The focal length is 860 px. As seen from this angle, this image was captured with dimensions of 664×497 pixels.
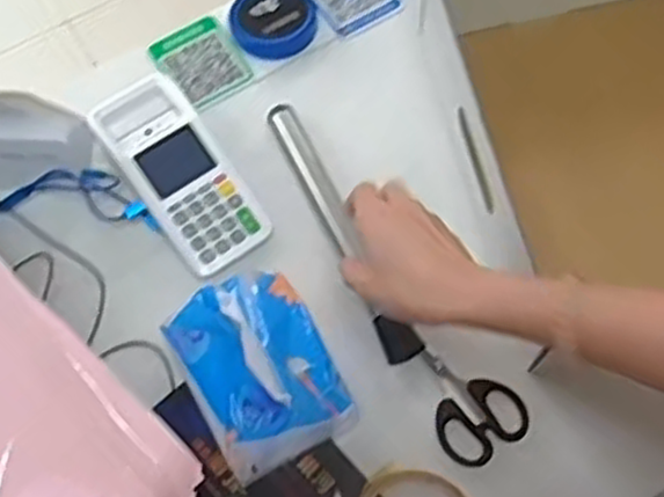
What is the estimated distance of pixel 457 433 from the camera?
62.1 centimetres

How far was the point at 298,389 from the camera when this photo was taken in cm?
57.9

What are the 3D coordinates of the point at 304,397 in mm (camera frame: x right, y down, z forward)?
(-19, 101, 579)

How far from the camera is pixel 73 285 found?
26.02 inches

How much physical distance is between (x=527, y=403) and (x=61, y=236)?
374 millimetres

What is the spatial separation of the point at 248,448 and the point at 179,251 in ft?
0.556

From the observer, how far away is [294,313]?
0.627 m

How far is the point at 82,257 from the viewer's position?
26.14 inches

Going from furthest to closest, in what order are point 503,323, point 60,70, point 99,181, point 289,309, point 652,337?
point 60,70, point 99,181, point 289,309, point 503,323, point 652,337

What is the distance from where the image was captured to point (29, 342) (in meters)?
0.438

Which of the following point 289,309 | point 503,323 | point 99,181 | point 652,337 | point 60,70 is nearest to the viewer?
point 652,337

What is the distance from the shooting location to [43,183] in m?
0.678

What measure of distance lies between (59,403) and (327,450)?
24.3 centimetres

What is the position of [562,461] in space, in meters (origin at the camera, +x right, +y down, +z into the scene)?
(0.164, 0.151, 0.605)

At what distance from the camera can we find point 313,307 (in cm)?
65.4

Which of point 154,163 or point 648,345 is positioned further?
point 154,163

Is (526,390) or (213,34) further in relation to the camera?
(213,34)

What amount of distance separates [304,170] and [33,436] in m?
0.339

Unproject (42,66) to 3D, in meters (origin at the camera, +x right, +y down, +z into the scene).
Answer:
(-0.526, -0.330, 1.562)

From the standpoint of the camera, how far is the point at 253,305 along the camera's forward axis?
593 millimetres

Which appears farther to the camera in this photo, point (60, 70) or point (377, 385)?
point (60, 70)

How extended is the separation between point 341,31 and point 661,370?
44.7 cm

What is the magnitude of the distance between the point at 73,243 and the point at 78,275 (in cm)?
2.4
